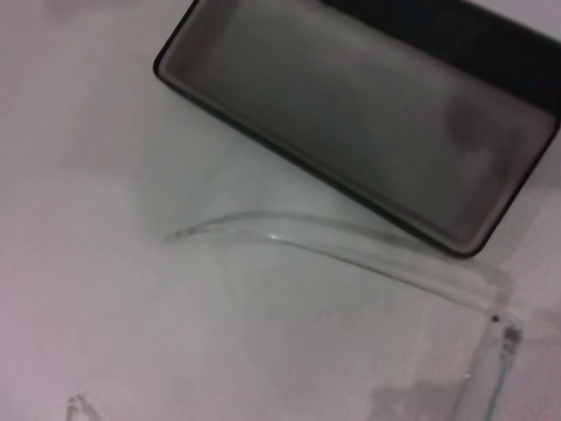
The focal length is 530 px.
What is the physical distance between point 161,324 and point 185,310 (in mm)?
11

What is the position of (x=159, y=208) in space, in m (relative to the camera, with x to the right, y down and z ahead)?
(-0.055, -0.002, 0.232)

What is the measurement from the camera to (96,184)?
0.796ft

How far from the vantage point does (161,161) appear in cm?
23.6

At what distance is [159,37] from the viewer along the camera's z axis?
24.4 centimetres

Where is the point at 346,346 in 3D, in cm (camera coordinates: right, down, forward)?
(2.3, 5.1, 20.2)

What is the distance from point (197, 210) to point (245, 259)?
0.102 feet

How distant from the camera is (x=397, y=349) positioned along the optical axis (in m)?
0.198

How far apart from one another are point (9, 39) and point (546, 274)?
0.883 ft

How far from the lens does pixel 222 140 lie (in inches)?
9.05

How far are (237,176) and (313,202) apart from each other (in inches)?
1.39

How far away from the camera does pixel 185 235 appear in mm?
227

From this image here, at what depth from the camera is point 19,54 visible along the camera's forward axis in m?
0.266

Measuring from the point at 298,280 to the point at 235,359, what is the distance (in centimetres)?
4.0

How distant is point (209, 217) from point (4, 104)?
0.414 feet

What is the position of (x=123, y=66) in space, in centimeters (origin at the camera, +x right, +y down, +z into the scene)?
(-7.6, -6.8, 24.8)

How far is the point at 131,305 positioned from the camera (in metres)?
0.224

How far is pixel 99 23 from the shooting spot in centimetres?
25.5
